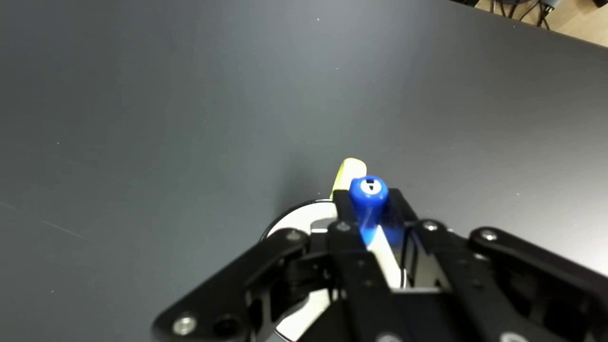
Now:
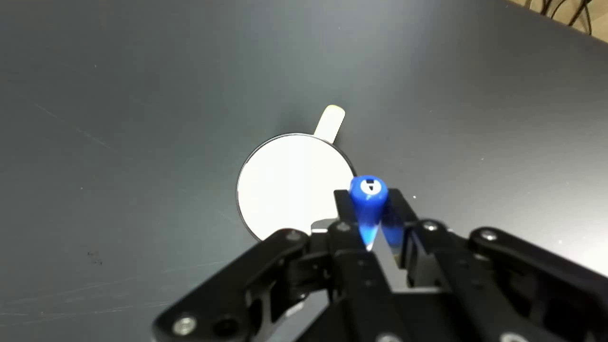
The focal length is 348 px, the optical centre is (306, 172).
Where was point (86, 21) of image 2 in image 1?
[47, 97]
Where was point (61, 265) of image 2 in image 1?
out of view
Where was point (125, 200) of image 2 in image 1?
[109, 300]
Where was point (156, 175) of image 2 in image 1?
[146, 264]
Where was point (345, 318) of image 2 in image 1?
on the gripper
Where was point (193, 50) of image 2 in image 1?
[175, 115]
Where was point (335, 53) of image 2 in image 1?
[336, 100]
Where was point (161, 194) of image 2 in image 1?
[153, 287]
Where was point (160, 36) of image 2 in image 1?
[136, 104]
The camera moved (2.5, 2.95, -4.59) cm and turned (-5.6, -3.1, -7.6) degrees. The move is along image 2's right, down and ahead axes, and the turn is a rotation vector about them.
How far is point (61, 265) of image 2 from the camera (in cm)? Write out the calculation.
Same point in image 1: out of view, so can't triangulate
Estimated depth ≈ 38.1 cm
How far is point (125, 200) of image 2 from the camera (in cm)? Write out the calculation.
Same point in image 1: (109, 300)
Lens distortion: small
With the camera's turn undone = (109, 300) rotated by (5.6, 3.1, 7.6) degrees = (126, 235)
Shift in y = 235 - 200 = 35 px
Pixels from centre = 235 - 172 = 63 px
Depth = (focal length * move down - pixels from centre * move ahead) / shift = (348 * 2.95 - 63 * (-4.59)) / 35 = (1026.6 - (-289.17)) / 35 = 1315.77 / 35 = 37.6 cm
